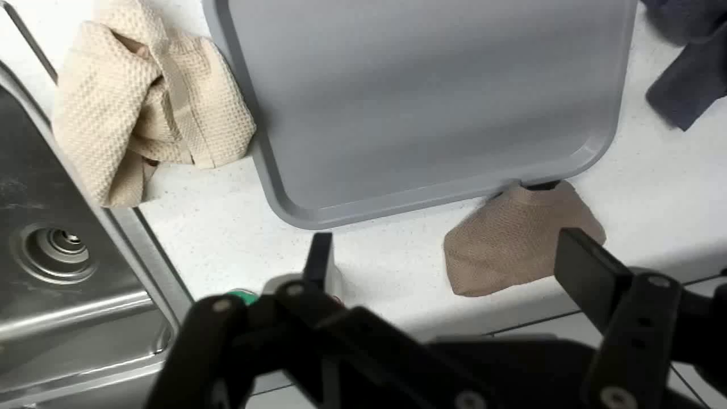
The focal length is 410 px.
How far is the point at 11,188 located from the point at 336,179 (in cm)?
46.3

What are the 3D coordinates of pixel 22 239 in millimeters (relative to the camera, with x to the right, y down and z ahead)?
(-518, 60, 623)

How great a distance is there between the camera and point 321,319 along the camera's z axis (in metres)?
0.10

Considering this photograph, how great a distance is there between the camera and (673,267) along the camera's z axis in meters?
0.64

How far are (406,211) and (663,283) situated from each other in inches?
16.51

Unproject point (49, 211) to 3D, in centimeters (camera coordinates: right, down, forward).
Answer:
(-46.2, 1.7, 60.2)

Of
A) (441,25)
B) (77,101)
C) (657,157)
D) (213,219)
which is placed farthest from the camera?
(657,157)

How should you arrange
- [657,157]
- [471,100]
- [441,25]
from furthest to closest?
[657,157] > [471,100] > [441,25]

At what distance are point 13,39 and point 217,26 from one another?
0.601ft

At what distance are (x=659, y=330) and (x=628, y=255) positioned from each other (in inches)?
24.63

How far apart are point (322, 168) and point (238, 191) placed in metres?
0.10

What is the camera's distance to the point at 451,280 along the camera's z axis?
569 mm

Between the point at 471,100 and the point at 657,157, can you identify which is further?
the point at 657,157

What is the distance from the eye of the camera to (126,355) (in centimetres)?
60.8

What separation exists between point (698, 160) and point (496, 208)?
0.969 ft

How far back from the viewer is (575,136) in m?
0.50

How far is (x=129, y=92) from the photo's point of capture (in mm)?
350

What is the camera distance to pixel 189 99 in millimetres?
390

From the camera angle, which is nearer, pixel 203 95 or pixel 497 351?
pixel 497 351

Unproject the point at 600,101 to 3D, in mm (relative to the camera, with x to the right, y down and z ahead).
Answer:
(269, -114, 480)

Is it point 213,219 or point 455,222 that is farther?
point 455,222

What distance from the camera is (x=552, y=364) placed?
85 millimetres

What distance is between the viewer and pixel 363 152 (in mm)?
475
